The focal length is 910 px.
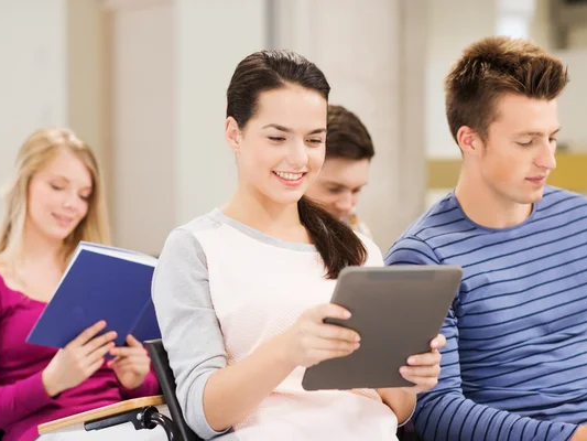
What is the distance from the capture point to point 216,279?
5.69 feet

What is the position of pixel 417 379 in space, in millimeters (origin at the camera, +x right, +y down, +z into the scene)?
(218, 278, 1589)

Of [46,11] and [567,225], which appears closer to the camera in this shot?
[567,225]

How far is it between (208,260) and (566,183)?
364cm

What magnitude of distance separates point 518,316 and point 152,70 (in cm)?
465

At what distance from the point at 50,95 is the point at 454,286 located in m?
5.19

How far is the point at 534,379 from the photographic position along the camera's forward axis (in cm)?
214

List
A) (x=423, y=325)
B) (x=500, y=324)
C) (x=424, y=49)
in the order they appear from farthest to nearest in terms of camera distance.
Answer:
(x=424, y=49) > (x=500, y=324) > (x=423, y=325)

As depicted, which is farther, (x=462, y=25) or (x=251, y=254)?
(x=462, y=25)

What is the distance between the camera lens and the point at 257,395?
5.25 feet

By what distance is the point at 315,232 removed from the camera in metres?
1.89

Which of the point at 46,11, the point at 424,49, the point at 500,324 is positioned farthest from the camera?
the point at 46,11

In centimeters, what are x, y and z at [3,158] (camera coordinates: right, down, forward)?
(-201, -43, 636)

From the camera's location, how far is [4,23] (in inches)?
249

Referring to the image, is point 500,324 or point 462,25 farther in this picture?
point 462,25

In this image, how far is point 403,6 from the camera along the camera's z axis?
4.68 metres

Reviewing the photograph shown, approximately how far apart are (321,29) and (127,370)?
99.1 inches

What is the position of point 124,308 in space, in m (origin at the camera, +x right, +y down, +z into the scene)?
(-0.44, 0.23, 2.36)

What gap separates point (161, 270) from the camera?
177cm

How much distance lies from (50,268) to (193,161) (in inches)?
111

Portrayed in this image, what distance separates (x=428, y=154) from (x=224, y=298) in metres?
3.32

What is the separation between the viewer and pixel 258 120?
177cm

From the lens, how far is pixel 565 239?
2.28m
